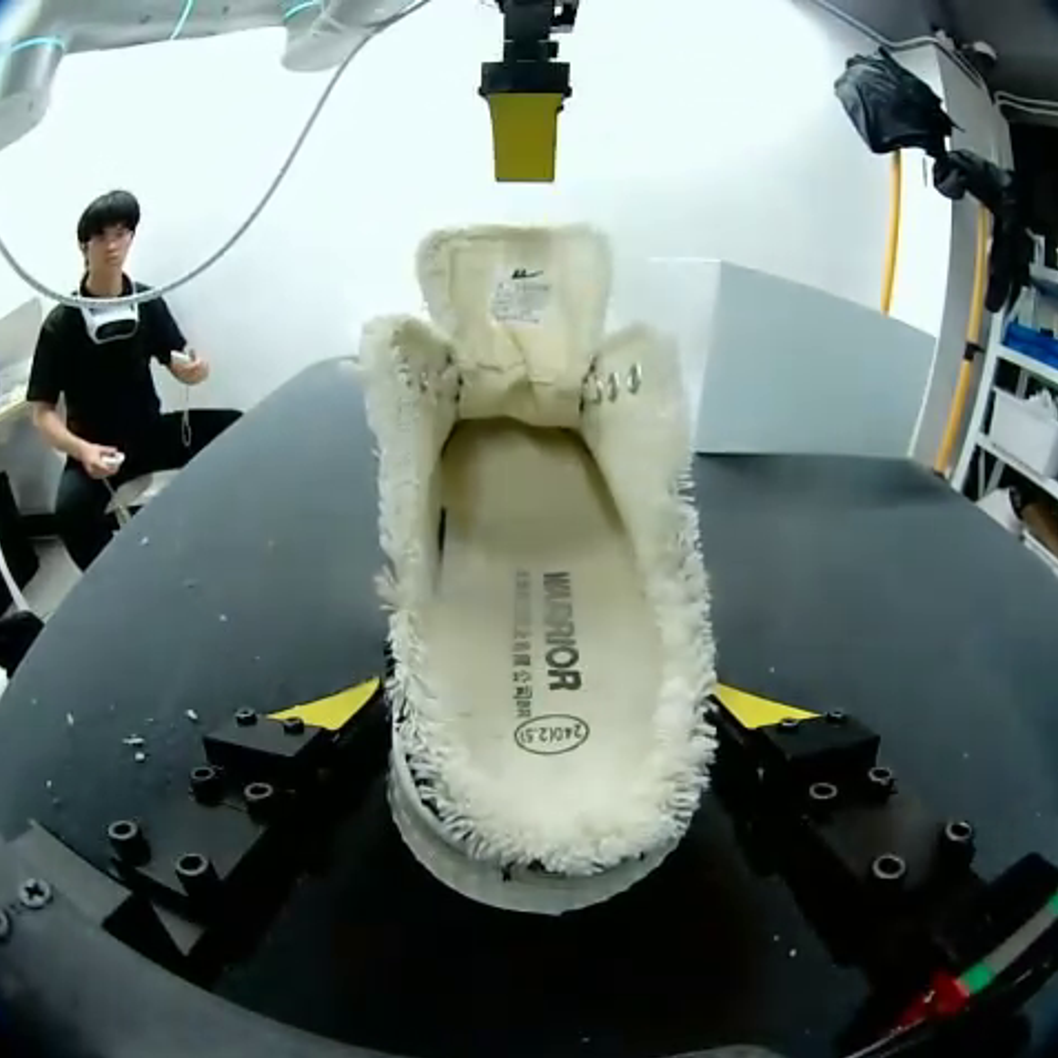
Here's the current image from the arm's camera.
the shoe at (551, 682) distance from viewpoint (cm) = 11.6
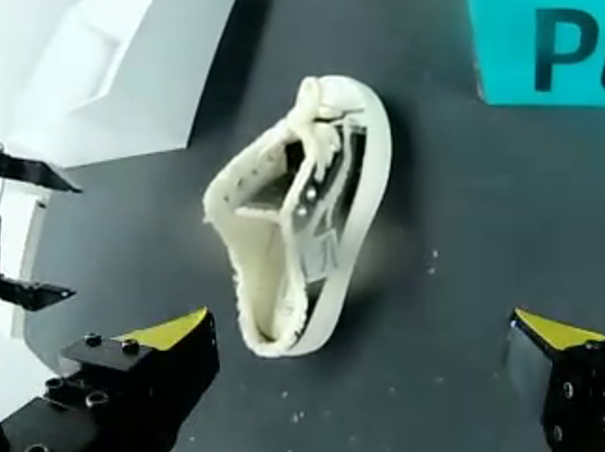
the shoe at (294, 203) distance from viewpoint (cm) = 27.5
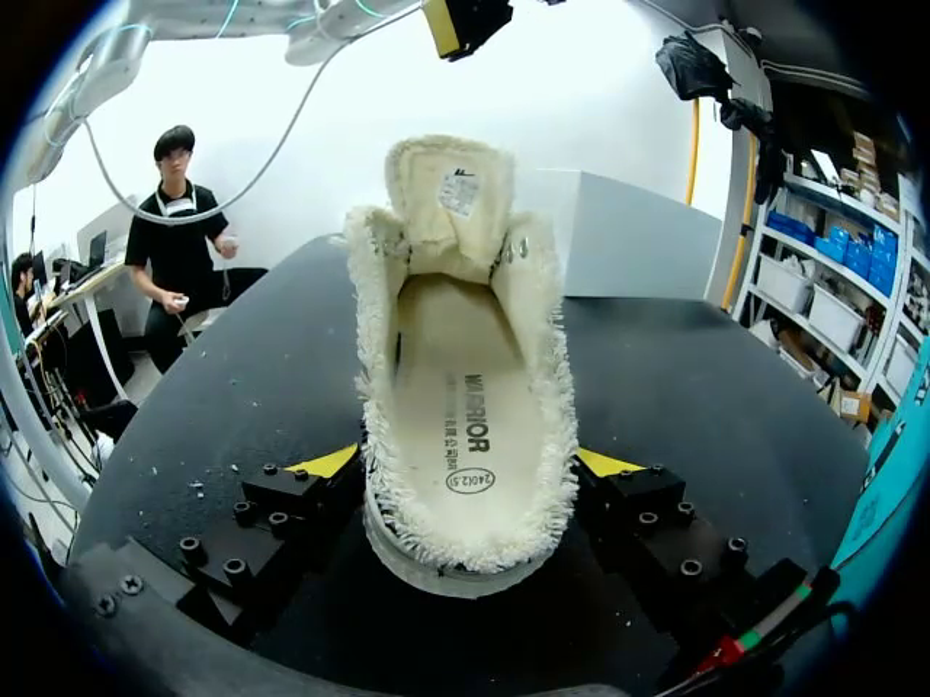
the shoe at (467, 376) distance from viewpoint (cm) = 14.9
